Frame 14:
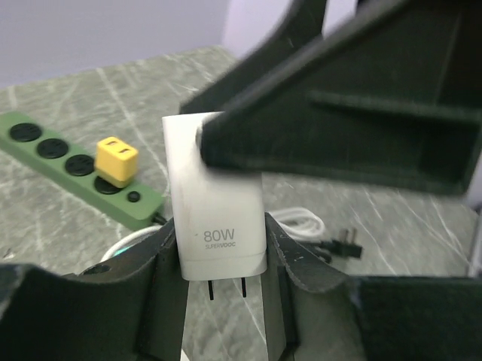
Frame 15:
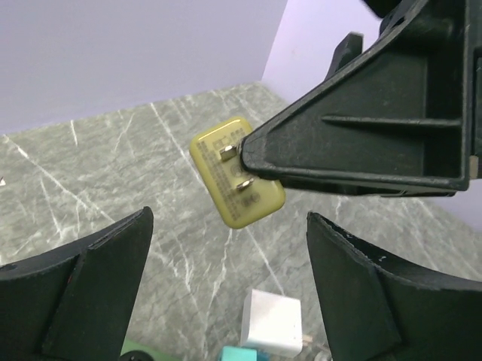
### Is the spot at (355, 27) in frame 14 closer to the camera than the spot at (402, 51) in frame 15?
yes

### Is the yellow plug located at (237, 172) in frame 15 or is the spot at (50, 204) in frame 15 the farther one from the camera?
the spot at (50, 204) in frame 15

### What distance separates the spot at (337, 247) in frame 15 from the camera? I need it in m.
approximately 0.101 m

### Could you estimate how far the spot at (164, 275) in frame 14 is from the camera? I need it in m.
approximately 0.086 m

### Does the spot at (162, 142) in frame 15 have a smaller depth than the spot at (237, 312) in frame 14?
no

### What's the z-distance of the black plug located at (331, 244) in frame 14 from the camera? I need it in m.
approximately 0.382 m

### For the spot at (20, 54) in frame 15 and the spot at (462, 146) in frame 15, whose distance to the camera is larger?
the spot at (20, 54) in frame 15

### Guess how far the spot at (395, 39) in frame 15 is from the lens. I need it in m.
approximately 0.111 m

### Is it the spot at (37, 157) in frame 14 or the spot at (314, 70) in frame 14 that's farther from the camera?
the spot at (37, 157) in frame 14

